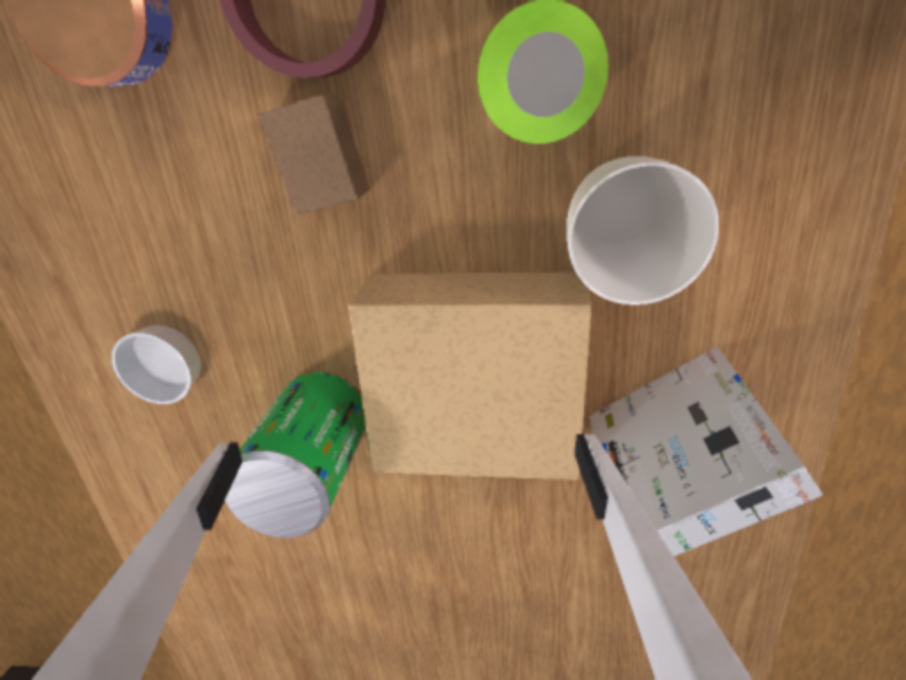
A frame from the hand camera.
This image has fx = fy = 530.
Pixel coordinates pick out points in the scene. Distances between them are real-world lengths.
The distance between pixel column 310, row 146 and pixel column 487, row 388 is 18.7 cm.
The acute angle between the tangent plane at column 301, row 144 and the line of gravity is 90 degrees.
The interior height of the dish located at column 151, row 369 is 1.9 cm.
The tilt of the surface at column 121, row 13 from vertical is 90 degrees.
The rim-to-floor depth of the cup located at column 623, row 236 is 7.8 cm.
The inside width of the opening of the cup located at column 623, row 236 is 7.2 cm.
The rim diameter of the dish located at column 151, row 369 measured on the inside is 6.0 cm.
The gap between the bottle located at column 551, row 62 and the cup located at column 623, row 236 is 2.8 cm.
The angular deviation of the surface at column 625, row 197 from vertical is 90 degrees.
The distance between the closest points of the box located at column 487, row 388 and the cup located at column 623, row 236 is 1.3 cm.
